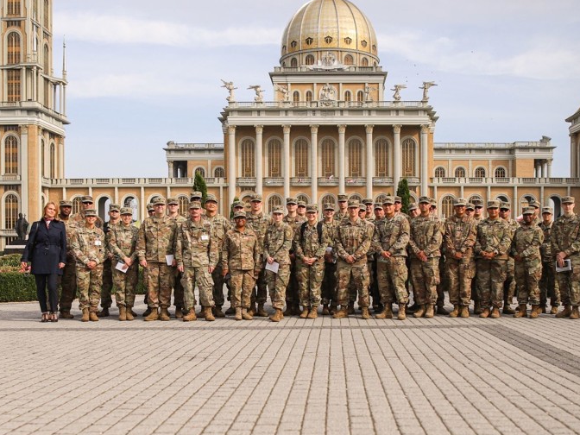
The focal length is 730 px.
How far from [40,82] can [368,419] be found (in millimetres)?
69823

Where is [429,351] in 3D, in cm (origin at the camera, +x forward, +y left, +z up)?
(866, -167, -161)

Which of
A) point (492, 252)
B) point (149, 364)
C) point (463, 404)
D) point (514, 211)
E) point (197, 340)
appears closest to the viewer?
point (463, 404)

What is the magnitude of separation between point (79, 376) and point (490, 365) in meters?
4.22

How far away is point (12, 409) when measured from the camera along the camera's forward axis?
592 centimetres

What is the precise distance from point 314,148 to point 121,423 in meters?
61.3

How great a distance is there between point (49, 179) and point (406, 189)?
36.7 metres

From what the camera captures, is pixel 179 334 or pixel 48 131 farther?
pixel 48 131

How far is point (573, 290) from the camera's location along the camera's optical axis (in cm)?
1230

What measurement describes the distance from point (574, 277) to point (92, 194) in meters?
63.7

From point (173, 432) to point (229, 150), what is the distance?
62074 mm

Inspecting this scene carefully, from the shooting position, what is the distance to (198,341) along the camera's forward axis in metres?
9.82

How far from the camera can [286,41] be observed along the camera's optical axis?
7889 centimetres

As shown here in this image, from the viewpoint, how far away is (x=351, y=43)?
251 feet

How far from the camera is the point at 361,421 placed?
5393mm

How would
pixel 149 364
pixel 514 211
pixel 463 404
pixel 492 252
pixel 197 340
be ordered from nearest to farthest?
pixel 463 404, pixel 149 364, pixel 197 340, pixel 492 252, pixel 514 211

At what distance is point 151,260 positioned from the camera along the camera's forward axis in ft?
41.9

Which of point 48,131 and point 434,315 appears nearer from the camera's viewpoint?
point 434,315

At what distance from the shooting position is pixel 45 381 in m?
7.04

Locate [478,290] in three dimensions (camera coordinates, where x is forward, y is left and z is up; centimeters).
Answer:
(1308, -343, -133)

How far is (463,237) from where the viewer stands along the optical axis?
12.9 metres

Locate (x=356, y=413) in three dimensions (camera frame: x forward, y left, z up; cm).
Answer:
(562, -52, -152)

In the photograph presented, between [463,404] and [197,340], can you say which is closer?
[463,404]
